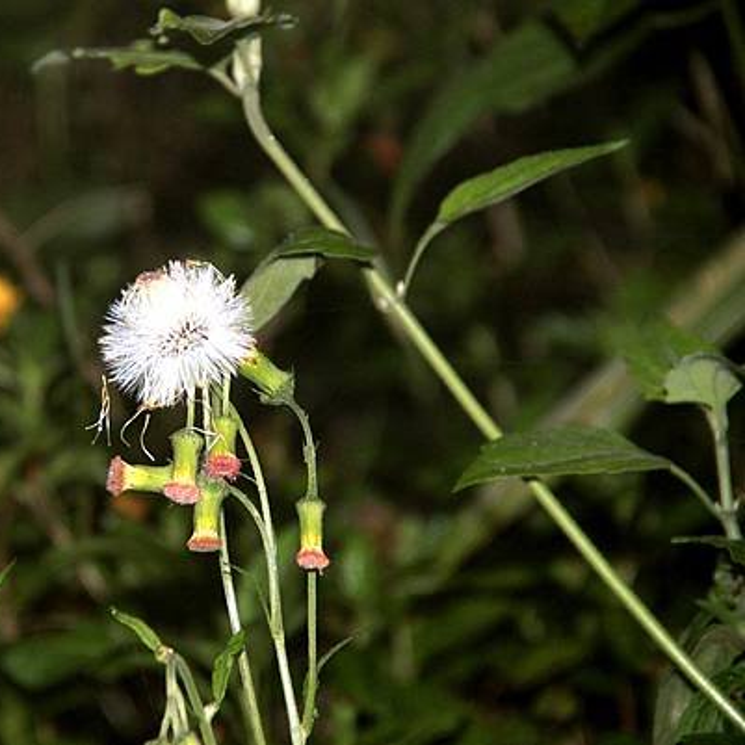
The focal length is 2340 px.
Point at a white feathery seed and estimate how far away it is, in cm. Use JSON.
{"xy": [175, 333], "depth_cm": 36.5}
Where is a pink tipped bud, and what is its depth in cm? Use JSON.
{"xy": [311, 535], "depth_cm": 36.5}
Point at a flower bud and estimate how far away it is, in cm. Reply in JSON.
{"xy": [184, 467], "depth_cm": 36.1}
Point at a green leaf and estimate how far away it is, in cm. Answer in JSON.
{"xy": [558, 456], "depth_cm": 39.9}
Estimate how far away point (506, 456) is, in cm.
39.9
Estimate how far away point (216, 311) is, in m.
0.366
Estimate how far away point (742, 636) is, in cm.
40.0
